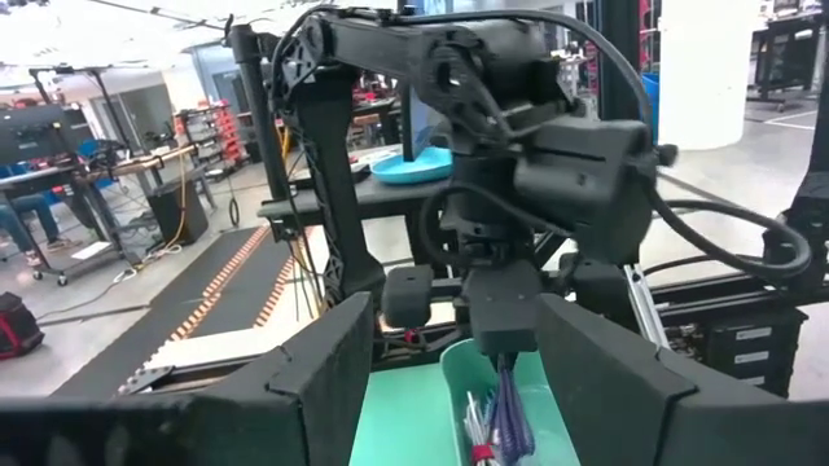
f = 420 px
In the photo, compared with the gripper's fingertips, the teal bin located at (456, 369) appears lower.
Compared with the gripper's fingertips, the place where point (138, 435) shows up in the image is lower.
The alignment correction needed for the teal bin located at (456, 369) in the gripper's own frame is 3.5 cm to the right and 27.4 cm down.
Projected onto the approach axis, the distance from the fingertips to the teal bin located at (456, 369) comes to 33.5 cm.
